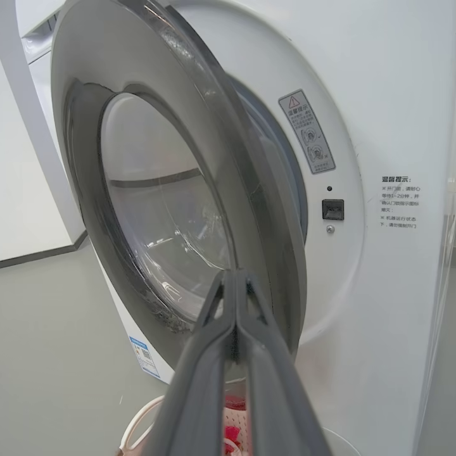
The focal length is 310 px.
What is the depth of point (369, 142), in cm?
27.3
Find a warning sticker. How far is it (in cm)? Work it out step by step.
Position in the image: (307, 132)
Edges: (290, 94), (326, 171)
Apparent size = √((326 - 290)² + (171 - 94)²) = 85 px
Actual size ≈ 8.6 cm
Depth = focal length · actual size / apparent size = 310 · 8.6 / 85 = 31.4 cm
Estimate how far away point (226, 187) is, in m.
0.22
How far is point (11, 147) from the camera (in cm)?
124.2
